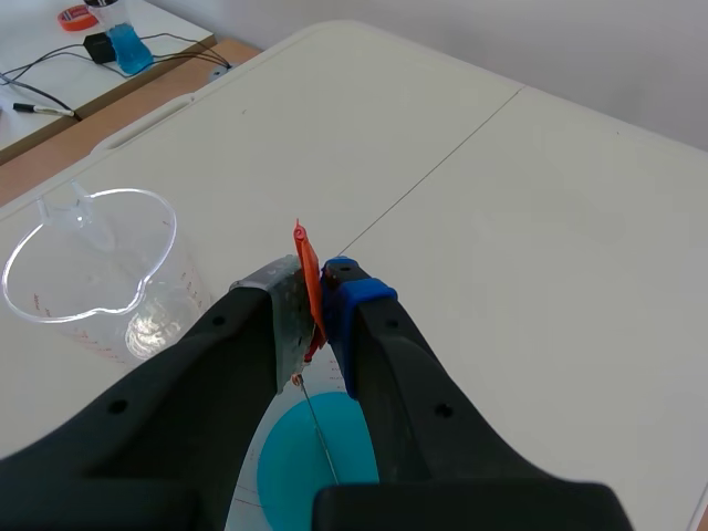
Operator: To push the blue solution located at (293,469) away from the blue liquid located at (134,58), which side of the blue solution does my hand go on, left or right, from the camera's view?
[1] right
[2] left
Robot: 2
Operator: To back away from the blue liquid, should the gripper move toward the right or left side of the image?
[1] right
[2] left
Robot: 1
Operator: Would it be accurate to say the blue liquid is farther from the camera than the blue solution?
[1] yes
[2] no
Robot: 1
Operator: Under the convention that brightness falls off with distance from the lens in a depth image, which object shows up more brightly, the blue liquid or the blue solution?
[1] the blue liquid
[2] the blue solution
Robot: 2
